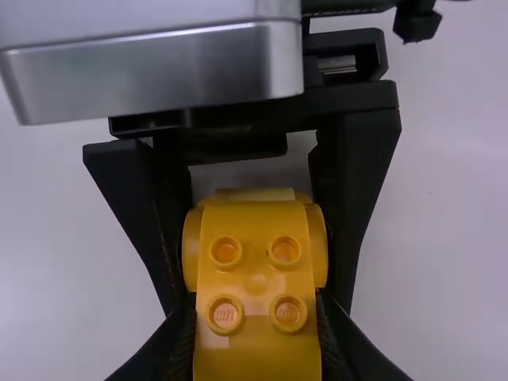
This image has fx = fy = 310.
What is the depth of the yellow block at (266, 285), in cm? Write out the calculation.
Actual size ~ 4.1 cm
Endpoints: (187, 285), (323, 285)
Size in pixels = 323 - 187 = 136 px
Depth = focal length * actual size / size in pixels = 310 * 4.1 / 136 = 9.3 cm
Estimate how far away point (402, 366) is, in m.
0.12
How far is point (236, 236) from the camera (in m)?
0.09
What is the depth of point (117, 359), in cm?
12.5
